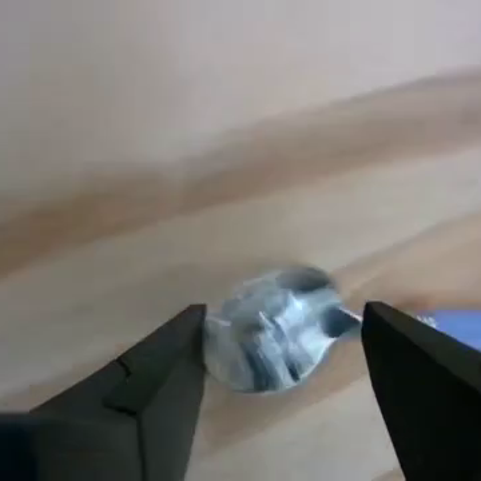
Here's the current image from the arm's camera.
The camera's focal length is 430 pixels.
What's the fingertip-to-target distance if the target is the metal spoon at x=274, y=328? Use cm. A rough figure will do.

1 cm

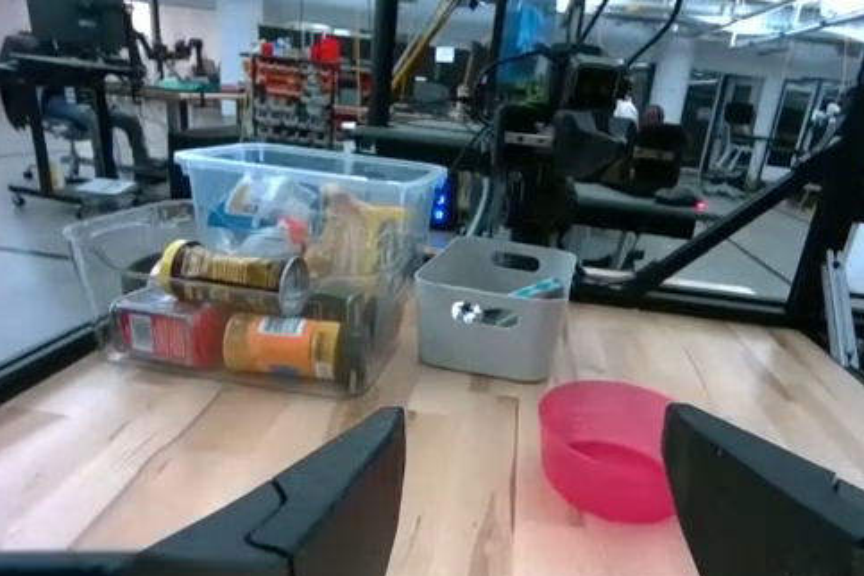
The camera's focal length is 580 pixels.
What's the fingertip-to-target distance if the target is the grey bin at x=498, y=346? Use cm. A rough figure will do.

41 cm

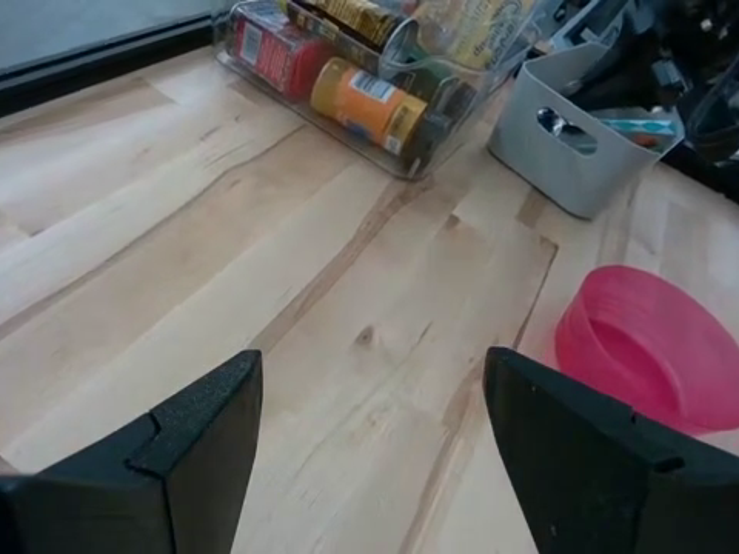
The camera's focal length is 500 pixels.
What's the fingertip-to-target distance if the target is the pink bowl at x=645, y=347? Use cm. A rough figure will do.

33 cm

